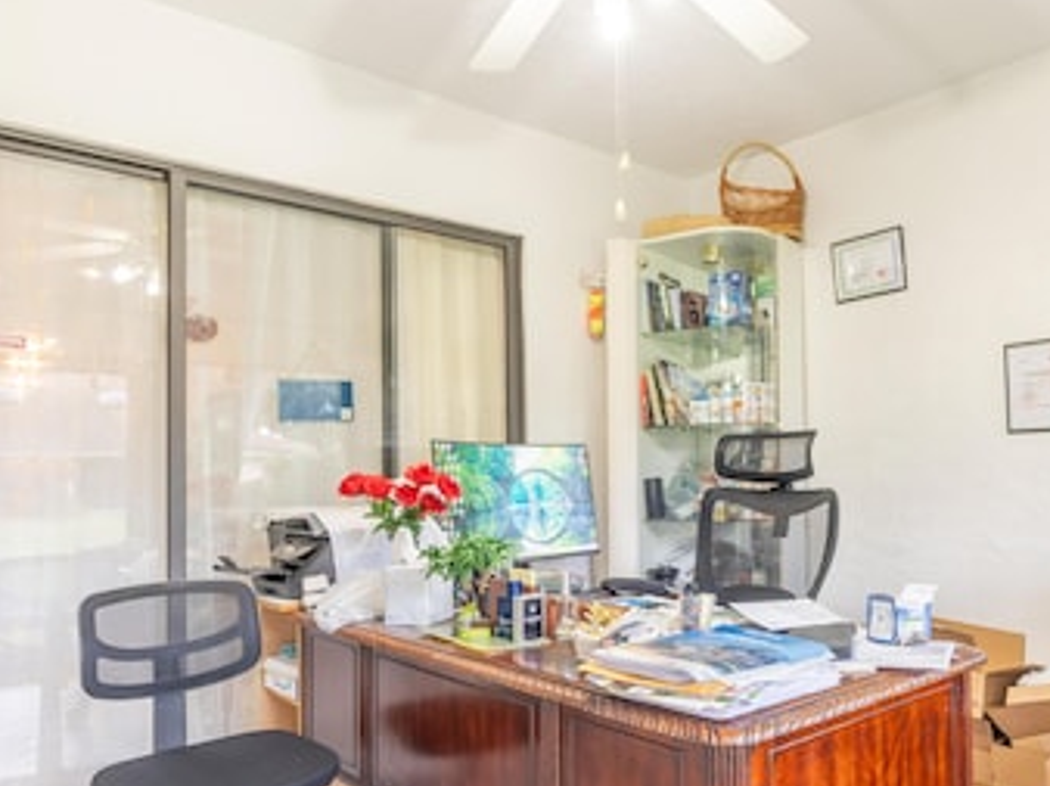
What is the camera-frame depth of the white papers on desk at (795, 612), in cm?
162.1
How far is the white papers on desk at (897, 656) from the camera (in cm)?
148.2
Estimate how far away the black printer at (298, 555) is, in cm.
238.9
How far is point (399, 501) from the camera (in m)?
1.97
